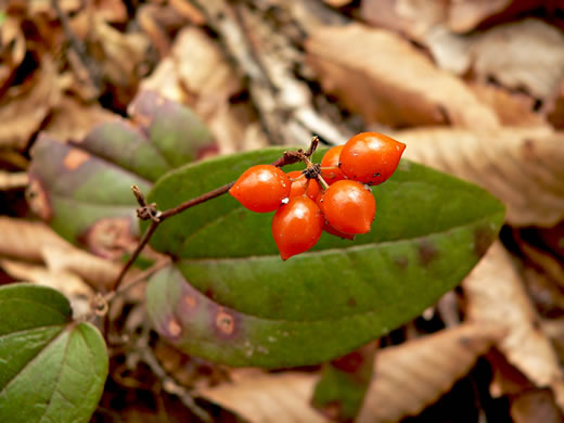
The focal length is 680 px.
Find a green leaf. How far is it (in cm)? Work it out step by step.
Position in the image: (321, 276)
Edge pixels: (155, 282), (494, 236)
Span in pixels = √((494 - 155)² + (282 - 236)²) = 342 px
Actual span ≈ 7.5 cm
Distance from the camera = focal length × actual span / span in pixels = 680 × 7.5 / 342 = 14.9 cm
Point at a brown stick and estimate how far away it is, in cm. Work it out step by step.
Position in the image: (188, 204)
Edge pixels: (112, 284), (316, 137)
Span in pixels = √((316 - 112)² + (284 - 137)²) = 251 px
Actual span ≈ 5.0 cm
Distance from the camera = focal length × actual span / span in pixels = 680 × 5.0 / 251 = 13.5 cm
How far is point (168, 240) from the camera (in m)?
0.158
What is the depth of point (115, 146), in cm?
18.8
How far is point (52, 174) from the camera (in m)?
0.184
